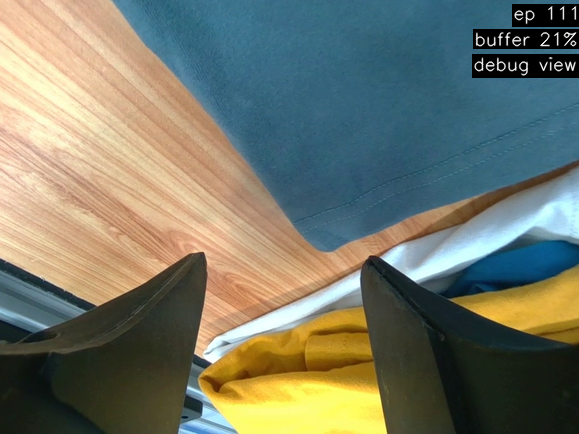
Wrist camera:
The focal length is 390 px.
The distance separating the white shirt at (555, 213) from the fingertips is 4in.
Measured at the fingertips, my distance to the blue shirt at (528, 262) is 4in.
